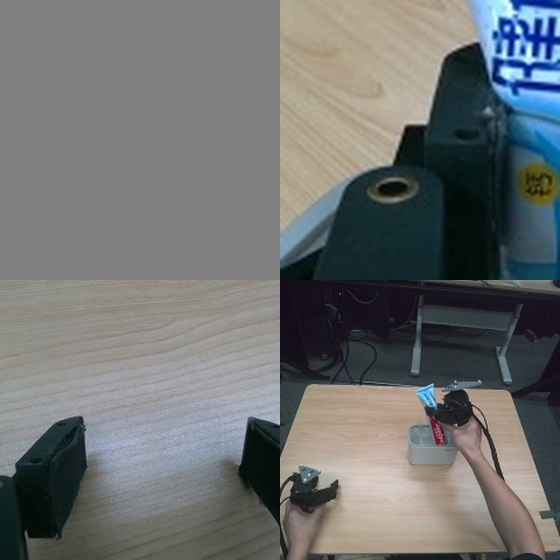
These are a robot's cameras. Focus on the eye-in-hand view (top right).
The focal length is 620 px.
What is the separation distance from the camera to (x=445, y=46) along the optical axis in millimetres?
337

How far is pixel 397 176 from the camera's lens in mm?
77

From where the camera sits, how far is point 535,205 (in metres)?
0.09

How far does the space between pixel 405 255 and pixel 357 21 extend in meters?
0.31

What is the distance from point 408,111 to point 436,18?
0.06 m

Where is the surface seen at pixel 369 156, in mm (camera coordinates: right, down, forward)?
(-24, 8, 312)

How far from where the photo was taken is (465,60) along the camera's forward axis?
9.6cm

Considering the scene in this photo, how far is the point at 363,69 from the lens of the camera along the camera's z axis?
0.34 m

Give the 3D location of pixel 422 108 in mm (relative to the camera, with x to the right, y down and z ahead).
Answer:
(2, -16, 319)

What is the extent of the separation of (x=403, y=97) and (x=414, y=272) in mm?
266

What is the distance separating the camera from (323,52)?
0.35m

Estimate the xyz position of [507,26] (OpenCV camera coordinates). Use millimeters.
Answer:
(12, -15, 83)

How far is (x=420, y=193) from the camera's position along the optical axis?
0.242ft

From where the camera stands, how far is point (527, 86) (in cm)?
8.3

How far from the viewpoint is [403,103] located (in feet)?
1.06
